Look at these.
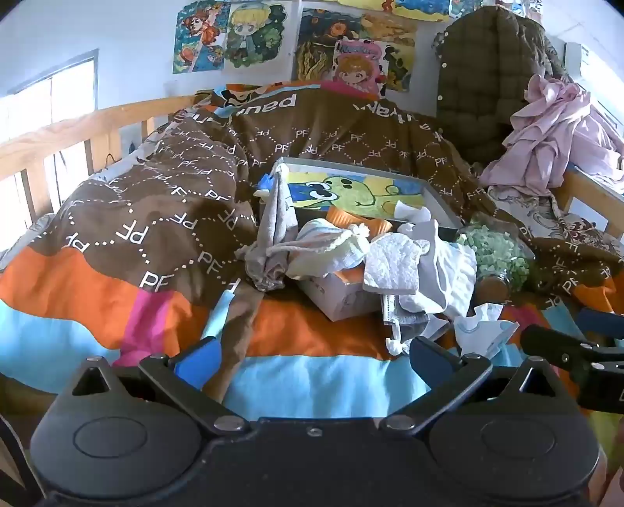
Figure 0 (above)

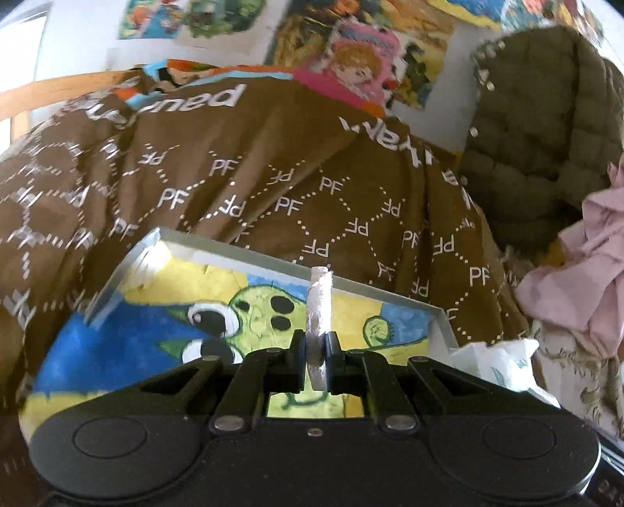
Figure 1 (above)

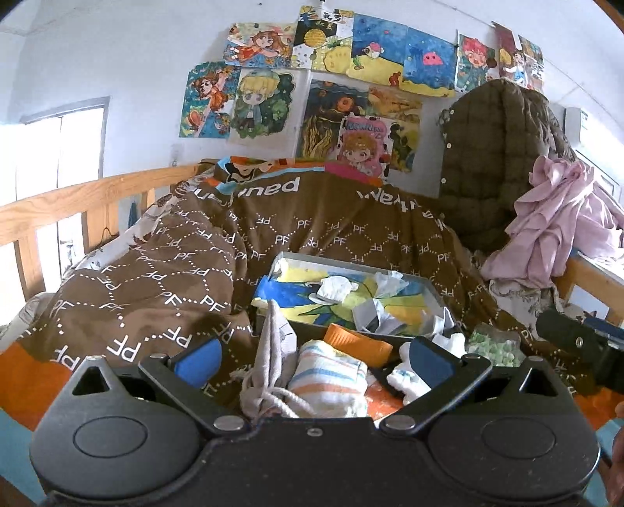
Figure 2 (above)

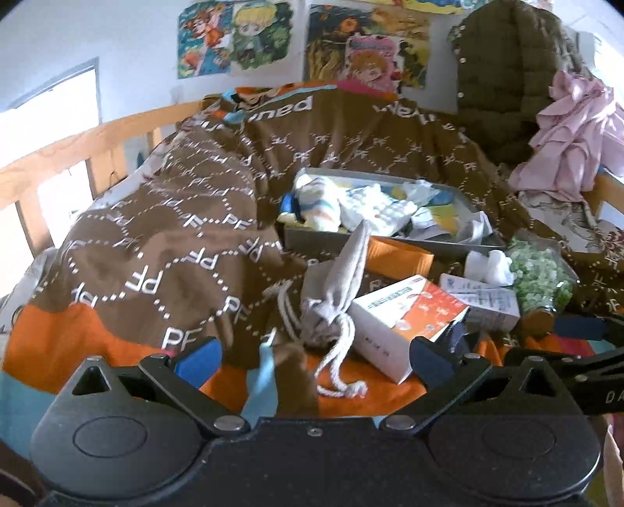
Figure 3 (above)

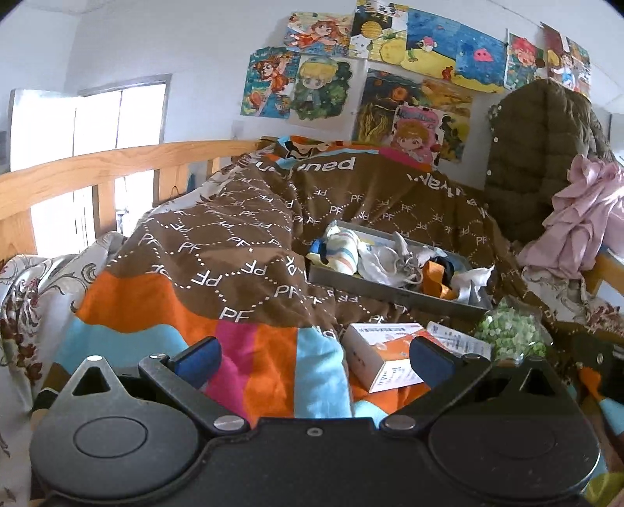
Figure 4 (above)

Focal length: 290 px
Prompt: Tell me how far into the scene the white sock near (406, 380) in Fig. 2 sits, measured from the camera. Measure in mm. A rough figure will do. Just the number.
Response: 300

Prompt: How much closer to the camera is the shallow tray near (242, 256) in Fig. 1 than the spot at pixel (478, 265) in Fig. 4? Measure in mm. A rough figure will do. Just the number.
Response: 322

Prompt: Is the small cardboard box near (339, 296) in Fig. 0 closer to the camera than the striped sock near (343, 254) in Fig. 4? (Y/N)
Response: Y

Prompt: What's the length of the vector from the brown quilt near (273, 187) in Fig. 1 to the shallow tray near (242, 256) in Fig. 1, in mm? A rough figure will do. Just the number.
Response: 111

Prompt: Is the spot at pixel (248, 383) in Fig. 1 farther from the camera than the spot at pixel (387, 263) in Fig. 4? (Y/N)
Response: N

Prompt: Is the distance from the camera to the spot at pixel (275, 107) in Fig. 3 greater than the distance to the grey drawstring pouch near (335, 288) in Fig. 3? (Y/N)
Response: Y

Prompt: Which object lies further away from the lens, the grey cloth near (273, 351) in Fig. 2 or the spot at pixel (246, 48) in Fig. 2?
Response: spot at pixel (246, 48) in Fig. 2

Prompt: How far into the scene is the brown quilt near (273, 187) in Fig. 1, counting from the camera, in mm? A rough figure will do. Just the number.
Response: 360

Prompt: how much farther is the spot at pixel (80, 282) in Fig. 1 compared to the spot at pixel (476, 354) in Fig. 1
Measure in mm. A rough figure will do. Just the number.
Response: 52

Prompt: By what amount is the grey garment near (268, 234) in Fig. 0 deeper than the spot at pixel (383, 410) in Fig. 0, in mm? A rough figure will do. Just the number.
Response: 86

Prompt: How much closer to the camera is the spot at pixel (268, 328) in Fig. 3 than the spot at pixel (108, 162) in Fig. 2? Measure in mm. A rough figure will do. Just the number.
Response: 908

